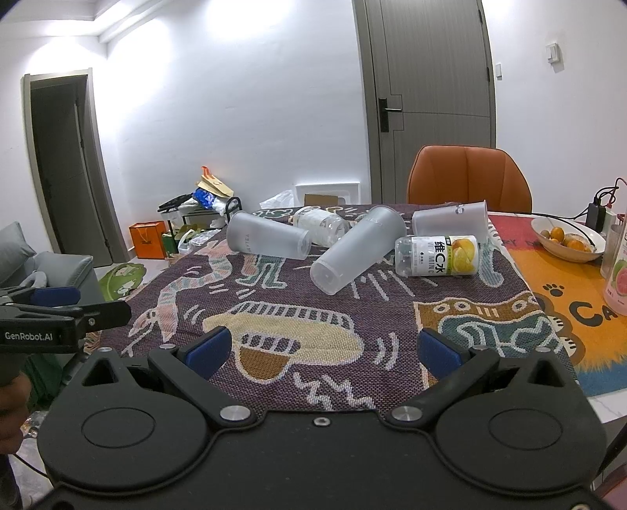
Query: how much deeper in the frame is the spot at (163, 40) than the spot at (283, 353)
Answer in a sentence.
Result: How much farther the spot at (163, 40) is than the spot at (283, 353) from the camera: 1.33 m.
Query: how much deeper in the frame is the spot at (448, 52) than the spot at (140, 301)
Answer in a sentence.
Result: How much farther the spot at (448, 52) is than the spot at (140, 301) from the camera: 0.95 m.
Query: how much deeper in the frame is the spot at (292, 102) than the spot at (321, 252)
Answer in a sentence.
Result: How much farther the spot at (292, 102) is than the spot at (321, 252) from the camera: 1.22 m.
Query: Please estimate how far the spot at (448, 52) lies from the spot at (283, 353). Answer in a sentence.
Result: The 3D distance between the spot at (448, 52) and the spot at (283, 353) comes to 1.99 m.
